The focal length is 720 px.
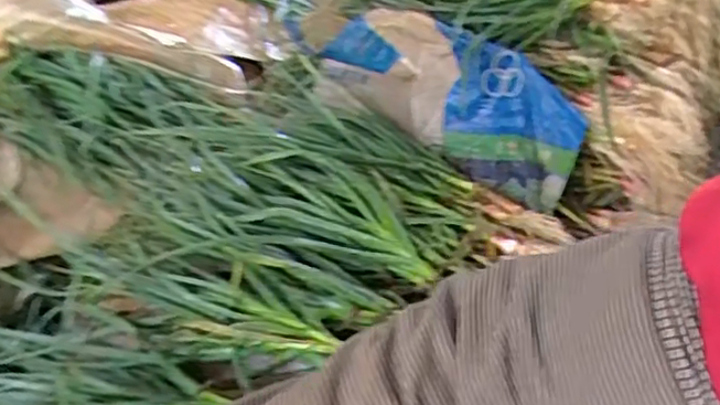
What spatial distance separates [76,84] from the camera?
48.49 inches

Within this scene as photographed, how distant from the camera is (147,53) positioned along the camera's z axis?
4.355 ft

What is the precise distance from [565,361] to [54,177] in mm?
1033

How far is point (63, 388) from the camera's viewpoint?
0.756 metres

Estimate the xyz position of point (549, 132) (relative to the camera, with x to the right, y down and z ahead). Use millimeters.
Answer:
(254, -93, 931)

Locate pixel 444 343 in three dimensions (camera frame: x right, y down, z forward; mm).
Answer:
(34, 56, 282)

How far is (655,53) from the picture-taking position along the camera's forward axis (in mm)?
1131

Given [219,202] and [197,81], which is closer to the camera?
[219,202]

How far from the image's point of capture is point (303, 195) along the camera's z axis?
0.845 m

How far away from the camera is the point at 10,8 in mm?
1321

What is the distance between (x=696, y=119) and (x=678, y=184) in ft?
0.396

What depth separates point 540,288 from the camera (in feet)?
0.898

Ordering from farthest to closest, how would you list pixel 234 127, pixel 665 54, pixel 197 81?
pixel 197 81 > pixel 665 54 > pixel 234 127

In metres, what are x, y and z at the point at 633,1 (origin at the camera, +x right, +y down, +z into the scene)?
(0.406, -0.299, 1.021)

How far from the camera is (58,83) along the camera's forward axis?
4.076 feet

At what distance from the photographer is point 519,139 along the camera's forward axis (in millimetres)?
944

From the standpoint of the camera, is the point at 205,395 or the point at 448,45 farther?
the point at 448,45

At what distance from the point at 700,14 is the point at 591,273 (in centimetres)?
105.1

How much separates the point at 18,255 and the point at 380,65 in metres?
0.571

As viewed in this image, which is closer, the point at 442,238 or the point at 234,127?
the point at 442,238

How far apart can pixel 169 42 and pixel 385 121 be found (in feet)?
1.776

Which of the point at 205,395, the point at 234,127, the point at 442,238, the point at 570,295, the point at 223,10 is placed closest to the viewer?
the point at 570,295

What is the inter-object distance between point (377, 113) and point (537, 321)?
0.809 meters
